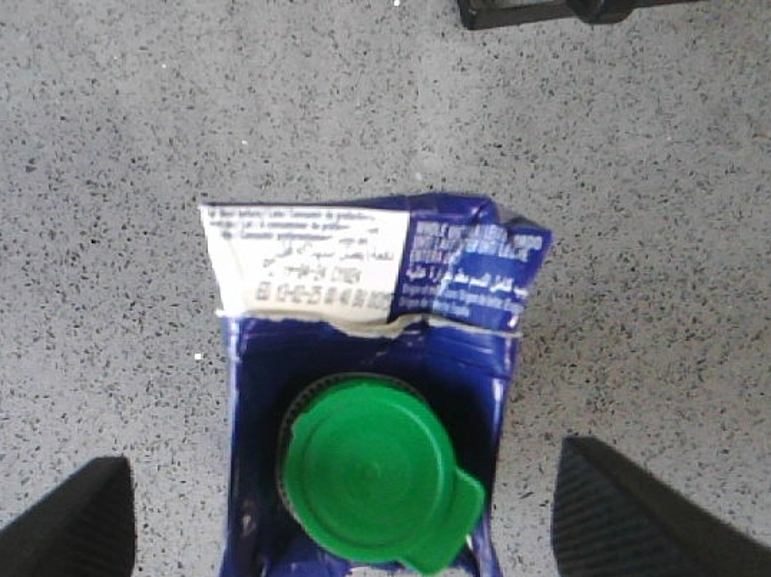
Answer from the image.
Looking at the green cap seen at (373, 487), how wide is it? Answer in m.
Just about 0.038 metres.
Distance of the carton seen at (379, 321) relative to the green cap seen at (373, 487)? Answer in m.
Somewhere around 0.032 metres.
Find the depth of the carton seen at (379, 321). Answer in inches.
That's 5.4 inches.
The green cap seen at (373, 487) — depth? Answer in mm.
Looks like 130 millimetres.
